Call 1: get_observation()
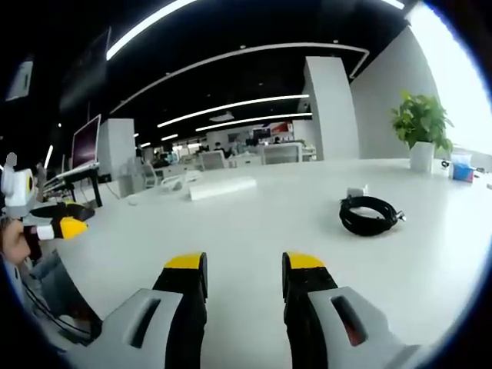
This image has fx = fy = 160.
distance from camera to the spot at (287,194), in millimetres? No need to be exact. 418
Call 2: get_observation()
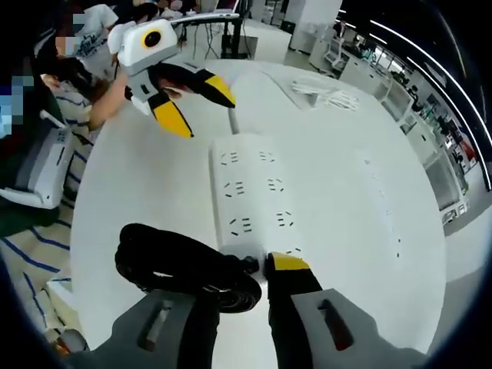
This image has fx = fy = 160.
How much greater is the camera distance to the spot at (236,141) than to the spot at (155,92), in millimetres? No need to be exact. 106
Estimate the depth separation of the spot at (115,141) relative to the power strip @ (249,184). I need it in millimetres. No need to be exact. 33
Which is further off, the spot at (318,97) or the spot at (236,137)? spot at (318,97)
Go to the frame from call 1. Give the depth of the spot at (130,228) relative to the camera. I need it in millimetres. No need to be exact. 286
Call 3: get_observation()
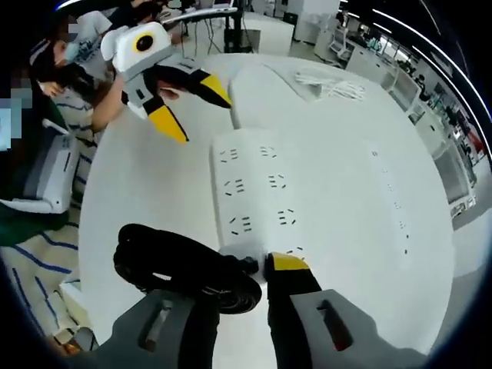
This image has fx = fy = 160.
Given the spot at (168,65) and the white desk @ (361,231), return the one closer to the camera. spot at (168,65)
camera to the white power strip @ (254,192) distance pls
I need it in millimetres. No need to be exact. 195
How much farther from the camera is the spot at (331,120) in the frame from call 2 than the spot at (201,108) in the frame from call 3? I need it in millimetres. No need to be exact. 51
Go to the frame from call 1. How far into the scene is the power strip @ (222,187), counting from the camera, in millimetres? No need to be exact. 476
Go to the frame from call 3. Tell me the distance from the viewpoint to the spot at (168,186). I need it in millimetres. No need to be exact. 220
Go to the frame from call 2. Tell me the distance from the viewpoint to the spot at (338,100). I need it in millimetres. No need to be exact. 375
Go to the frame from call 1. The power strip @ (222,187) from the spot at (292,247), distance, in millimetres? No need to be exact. 325
